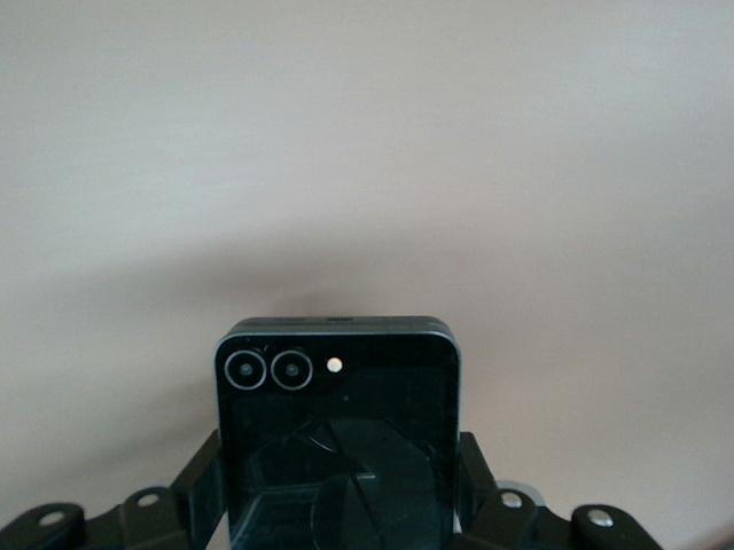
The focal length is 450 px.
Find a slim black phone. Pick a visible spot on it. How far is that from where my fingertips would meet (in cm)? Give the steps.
Where the fingertips would meet: pixel (342, 447), depth ≈ 16.4 cm
Slim black phone: pixel (340, 406), depth ≈ 13.6 cm
Forward = object depth - fingertip depth = 13.6 - 16.4 = -2.8 cm
Right of the fingertips ≈ 0.1 cm
Down from the fingertips ≈ -2.4 cm
Distance = √(forward² + right² + down²) = √((-2.8)² + 0.1² + (-2.4)²) = 3.7 cm
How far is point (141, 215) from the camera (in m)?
0.21
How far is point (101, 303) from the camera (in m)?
0.21
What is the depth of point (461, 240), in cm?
25.2
